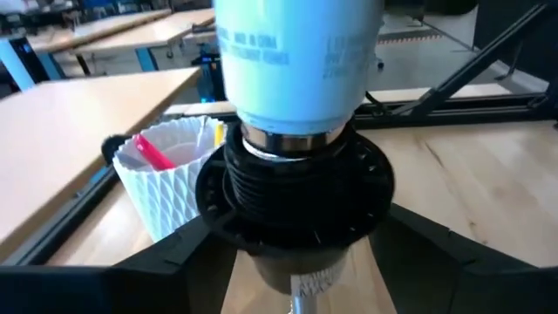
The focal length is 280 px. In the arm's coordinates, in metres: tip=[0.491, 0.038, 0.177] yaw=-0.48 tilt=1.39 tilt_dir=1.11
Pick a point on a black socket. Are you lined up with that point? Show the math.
Black socket: at (296, 196)
Spot straight below the gripper: below the image
Offset right in the image ≈ -0.002 m
Offset up in the image ≈ -0.027 m, ignoring height (the point only appears above the landing spot because of the viewpoint)
Image right, in the arm's axes = (cos(yaw), sin(yaw)) = (cos(-0.48), sin(-0.48)) = (0.887, -0.462)
Image up, in the arm's axes = (-sin(yaw), cos(yaw)) = (0.462, 0.887)
Move = offset right × image right + offset up × image up = -0.002 × (0.887, -0.462) + (-0.027) × (0.462, 0.887) = (-0.014, -0.023) m
Target = tip + move = (0.491, 0.038) + (-0.014, -0.023) = (0.477, 0.015) m
Distance to move = √((-0.014)² + (-0.023)²) = 0.027 m
Lined up (within 0.02 m)? 0.027 ≥ 0.02, so no
